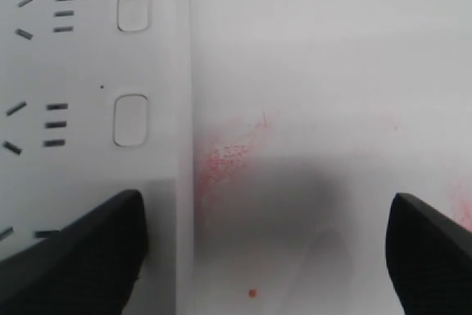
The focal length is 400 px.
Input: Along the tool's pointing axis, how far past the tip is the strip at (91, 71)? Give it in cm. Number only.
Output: 3.8
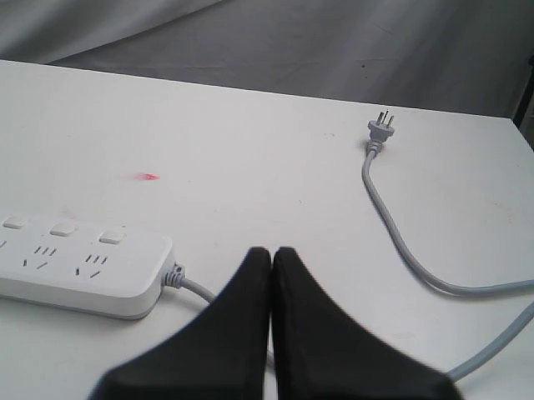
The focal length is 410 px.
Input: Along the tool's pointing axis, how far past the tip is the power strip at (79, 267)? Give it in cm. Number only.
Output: 16.1
